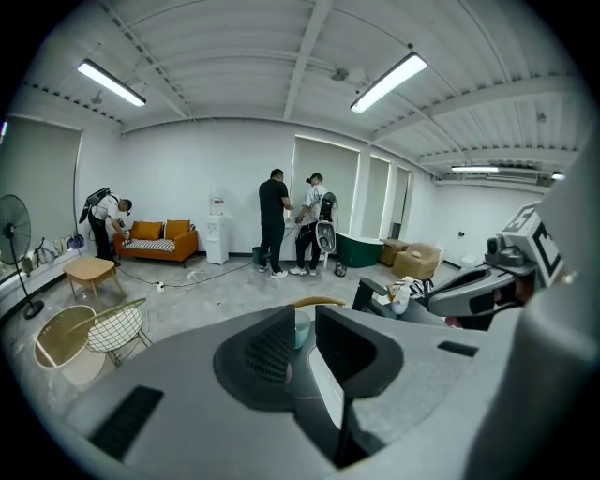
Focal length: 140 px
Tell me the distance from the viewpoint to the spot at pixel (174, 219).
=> roughly 213 centimeters
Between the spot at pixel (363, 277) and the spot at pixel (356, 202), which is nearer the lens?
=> the spot at pixel (363, 277)
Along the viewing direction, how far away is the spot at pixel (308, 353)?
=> roughly 32 centimeters
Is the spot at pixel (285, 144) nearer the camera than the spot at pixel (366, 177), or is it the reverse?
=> the spot at pixel (285, 144)
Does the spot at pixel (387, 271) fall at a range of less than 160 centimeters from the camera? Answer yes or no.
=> no
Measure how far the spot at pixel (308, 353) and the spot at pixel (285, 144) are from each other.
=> roughly 293 centimeters
